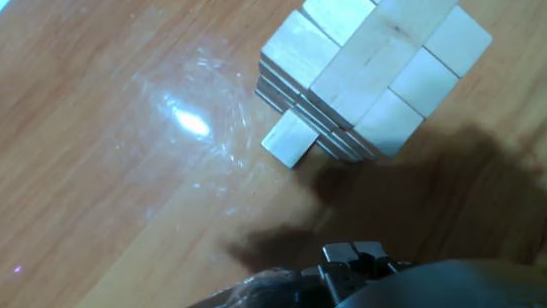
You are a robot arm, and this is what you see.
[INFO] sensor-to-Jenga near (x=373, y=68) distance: 183mm
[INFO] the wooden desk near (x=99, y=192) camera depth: 308mm
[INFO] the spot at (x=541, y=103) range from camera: 320mm
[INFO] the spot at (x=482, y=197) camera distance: 321mm
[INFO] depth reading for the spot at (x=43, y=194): 306mm
